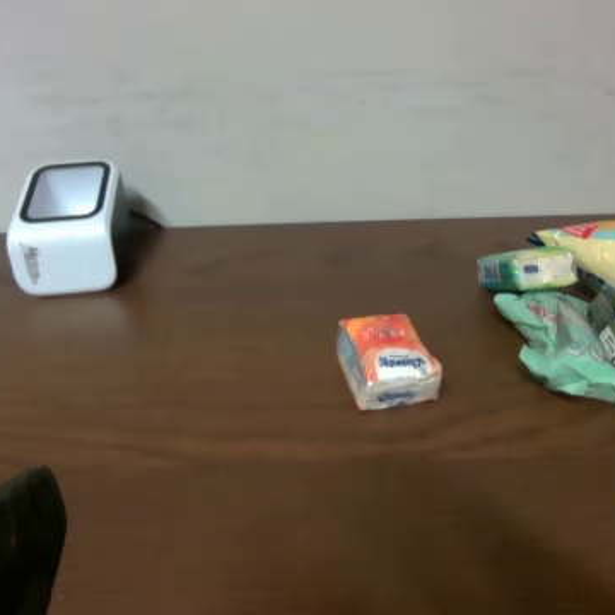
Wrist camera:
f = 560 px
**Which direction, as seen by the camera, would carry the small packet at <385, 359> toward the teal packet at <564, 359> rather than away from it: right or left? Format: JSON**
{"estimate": "right"}

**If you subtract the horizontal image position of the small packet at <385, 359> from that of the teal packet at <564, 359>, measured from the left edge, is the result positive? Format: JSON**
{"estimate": "yes"}

